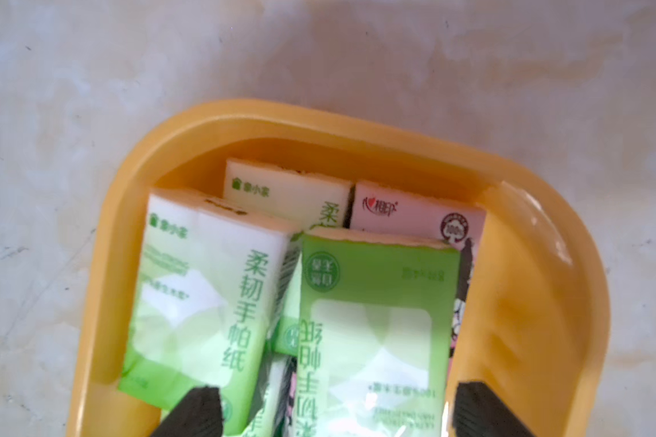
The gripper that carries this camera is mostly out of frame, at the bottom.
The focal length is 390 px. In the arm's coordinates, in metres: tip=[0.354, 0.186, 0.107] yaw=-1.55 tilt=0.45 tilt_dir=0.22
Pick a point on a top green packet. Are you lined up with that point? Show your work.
Top green packet: pixel (374, 334)
Spot straight below the gripper: (340, 358)
Gap right in the image ≈ 0.011 m
Gap up in the image ≈ 0.008 m
Image right, in the arm's axes = (cos(yaw), sin(yaw)) = (cos(-1.55), sin(-1.55)) = (0.021, -1.000)
Image up, in the arm's axes = (-sin(yaw), cos(yaw)) = (1.000, 0.021)
Move = gap right × image right + gap up × image up = 0.011 × (0.021, -1.000) + 0.008 × (1.000, 0.021) = (0.008, -0.011) m
Target = tip + move = (0.354, 0.186) + (0.008, -0.011) = (0.362, 0.175) m
Length of the move = √(0.008² + (-0.011)²) = 0.014 m
Lined up (within 0.02 m)? 0.014 < 0.02, so yes
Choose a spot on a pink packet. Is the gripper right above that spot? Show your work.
Pink packet: pixel (410, 209)
Spot straight below the gripper: (340, 358)
Gap right in the image ≈ 0.026 m
Gap up in the image ≈ 0.045 m
Image right, in the arm's axes = (cos(yaw), sin(yaw)) = (cos(-1.55), sin(-1.55)) = (0.021, -1.000)
Image up, in the arm's axes = (-sin(yaw), cos(yaw)) = (1.000, 0.021)
Move = gap right × image right + gap up × image up = 0.026 × (0.021, -1.000) + 0.045 × (1.000, 0.021) = (0.046, -0.025) m
Target = tip + move = (0.354, 0.186) + (0.046, -0.025) = (0.400, 0.161) m
Length of the move = √(0.046² + (-0.025)²) = 0.052 m
Lined up (within 0.02 m)? 0.052 ≥ 0.02, so no
